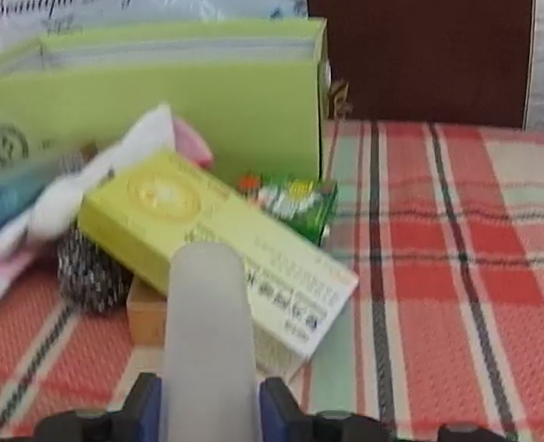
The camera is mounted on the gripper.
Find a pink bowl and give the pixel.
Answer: I can't tell, because I don't see any pink bowl.
